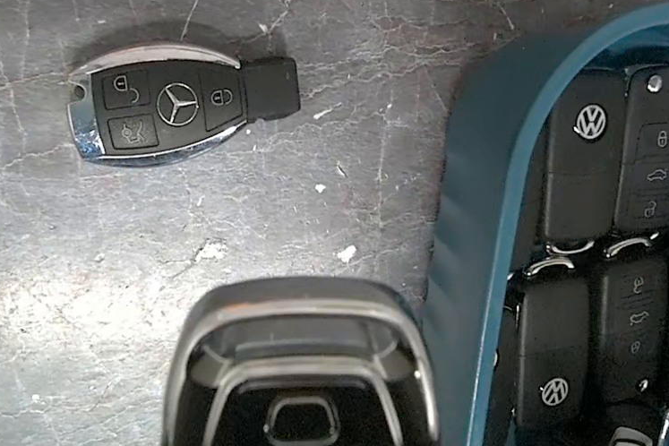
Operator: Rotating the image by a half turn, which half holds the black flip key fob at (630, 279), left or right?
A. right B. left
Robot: B. left
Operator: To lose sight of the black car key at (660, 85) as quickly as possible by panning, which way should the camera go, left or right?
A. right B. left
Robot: B. left
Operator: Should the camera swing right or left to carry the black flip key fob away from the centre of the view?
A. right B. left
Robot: B. left
